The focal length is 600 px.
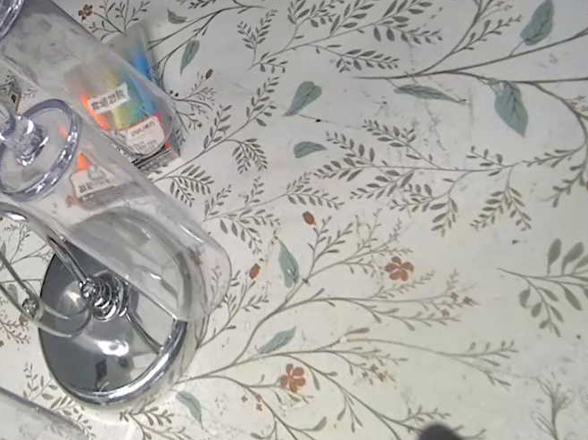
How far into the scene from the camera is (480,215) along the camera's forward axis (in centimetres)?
40.0

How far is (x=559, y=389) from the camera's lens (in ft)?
1.200

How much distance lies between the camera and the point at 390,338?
39.7 centimetres

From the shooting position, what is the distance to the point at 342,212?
427 mm

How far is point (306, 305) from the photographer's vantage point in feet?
1.372

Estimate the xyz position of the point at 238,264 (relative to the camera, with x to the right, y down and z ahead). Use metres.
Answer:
(-0.043, 0.028, 0.442)

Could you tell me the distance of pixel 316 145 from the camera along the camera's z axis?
1.470 feet

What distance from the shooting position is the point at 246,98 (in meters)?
0.479

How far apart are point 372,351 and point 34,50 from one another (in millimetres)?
257

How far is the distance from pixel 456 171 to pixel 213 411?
21.0 centimetres

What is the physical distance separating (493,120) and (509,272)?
0.286 ft

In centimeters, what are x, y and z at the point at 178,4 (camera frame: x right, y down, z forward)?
(-10.7, -18.8, 53.5)

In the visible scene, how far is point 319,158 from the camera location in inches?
17.46

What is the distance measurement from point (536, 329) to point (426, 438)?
0.284 m

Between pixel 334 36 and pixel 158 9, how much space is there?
0.181m

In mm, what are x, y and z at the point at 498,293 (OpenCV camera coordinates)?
(103, 33, 386)

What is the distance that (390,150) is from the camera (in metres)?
0.428

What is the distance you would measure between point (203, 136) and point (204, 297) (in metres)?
0.127
